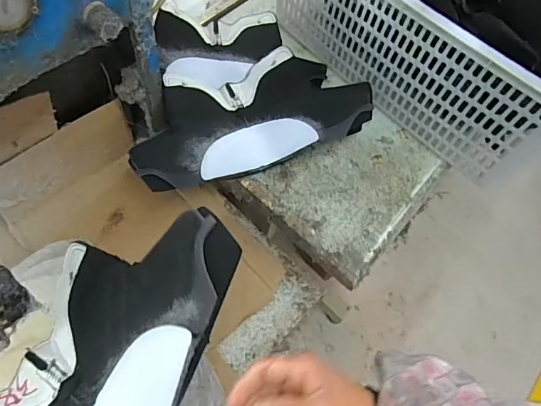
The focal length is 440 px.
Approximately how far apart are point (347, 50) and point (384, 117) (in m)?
0.133

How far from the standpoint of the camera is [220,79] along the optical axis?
28.71 inches

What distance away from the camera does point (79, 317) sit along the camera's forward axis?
0.443m

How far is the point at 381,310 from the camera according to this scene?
135.8 centimetres

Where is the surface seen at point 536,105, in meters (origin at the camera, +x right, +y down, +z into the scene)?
(0.322, -0.122, 0.554)

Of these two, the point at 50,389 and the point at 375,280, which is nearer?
the point at 50,389

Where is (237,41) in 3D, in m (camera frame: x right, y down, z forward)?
(-0.064, -0.306, 0.793)

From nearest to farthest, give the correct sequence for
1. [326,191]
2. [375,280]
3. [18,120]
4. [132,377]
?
[132,377]
[18,120]
[326,191]
[375,280]

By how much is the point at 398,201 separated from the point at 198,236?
0.410 m

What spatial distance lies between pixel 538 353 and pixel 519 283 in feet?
0.622

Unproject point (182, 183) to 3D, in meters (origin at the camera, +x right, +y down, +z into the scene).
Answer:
(-0.129, -0.030, 0.628)

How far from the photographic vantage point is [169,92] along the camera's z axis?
0.671 metres

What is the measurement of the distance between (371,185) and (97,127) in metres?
0.452

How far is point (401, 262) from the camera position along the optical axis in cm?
141.2

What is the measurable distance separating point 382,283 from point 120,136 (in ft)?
3.119

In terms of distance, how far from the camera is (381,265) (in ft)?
4.557

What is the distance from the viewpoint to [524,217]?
1.419m

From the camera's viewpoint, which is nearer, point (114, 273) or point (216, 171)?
point (114, 273)

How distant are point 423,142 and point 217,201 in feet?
1.172

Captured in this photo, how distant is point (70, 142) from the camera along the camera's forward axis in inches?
25.96

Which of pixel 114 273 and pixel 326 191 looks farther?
pixel 326 191

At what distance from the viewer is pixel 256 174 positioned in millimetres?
693

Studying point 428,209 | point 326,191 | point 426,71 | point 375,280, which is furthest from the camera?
point 428,209
